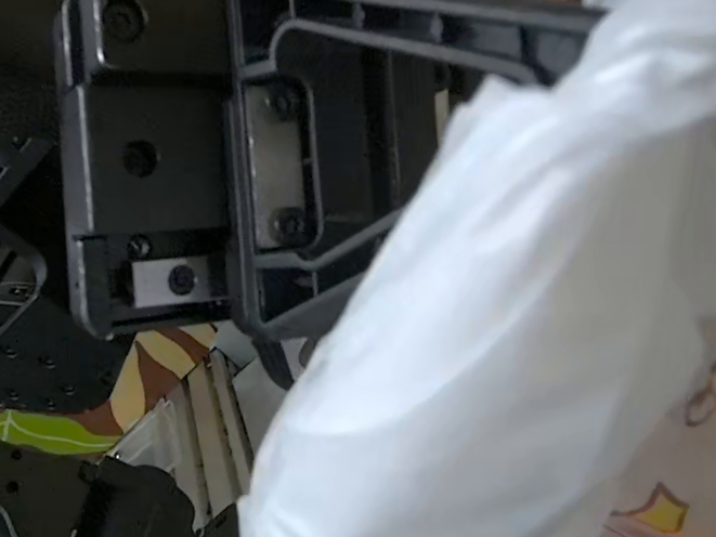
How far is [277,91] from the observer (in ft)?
0.438

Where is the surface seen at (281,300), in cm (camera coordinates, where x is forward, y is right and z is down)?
(13.7, -1.5, 0.5)

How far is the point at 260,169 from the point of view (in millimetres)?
134

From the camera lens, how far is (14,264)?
24.4 cm

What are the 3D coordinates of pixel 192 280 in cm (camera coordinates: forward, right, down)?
(14.9, -3.5, 0.2)

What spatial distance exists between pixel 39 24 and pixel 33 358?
105 millimetres

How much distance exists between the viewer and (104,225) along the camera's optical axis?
134mm

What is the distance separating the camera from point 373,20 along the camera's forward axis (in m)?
0.117

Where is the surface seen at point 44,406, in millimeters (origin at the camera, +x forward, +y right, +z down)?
(253, -111, 45)

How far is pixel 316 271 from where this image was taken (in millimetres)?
127

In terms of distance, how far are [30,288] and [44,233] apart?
2.0cm

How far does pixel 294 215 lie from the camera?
0.136 meters

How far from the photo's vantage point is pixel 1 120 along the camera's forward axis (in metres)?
0.193

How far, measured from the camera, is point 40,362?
241 millimetres
